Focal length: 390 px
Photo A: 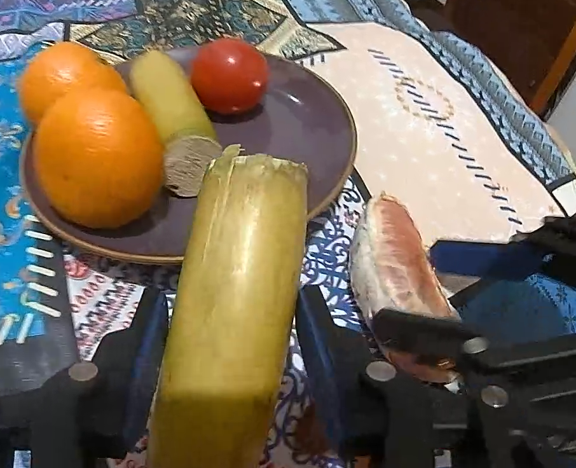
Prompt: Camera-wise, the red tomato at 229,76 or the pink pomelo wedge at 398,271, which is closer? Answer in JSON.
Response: {"result": "pink pomelo wedge"}

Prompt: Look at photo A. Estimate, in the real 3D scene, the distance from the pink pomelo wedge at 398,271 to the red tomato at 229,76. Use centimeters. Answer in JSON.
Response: {"result_cm": 14.3}

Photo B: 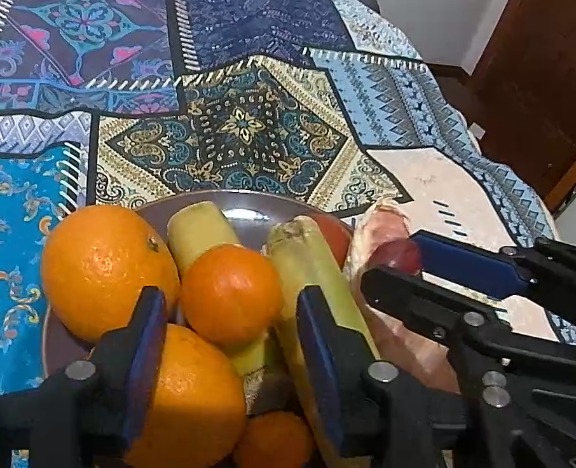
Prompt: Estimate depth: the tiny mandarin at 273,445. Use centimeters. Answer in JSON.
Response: {"result_cm": 13.5}

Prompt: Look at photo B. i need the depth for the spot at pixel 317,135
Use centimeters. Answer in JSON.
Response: {"result_cm": 33.7}

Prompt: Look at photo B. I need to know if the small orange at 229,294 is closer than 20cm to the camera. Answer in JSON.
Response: {"result": true}

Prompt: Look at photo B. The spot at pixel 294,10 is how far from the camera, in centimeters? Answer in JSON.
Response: {"result_cm": 41.0}

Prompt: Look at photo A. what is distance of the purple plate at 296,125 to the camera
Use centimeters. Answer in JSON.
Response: {"result_cm": 23.6}

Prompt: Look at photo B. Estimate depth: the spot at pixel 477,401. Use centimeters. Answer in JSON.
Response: {"result_cm": 7.3}

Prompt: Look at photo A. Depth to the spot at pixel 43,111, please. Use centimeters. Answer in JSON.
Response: {"result_cm": 16.1}

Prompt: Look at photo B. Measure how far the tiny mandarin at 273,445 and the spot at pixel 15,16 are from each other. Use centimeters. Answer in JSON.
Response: {"result_cm": 40.4}

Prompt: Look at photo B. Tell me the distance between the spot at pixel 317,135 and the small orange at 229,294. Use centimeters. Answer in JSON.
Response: {"result_cm": 23.5}

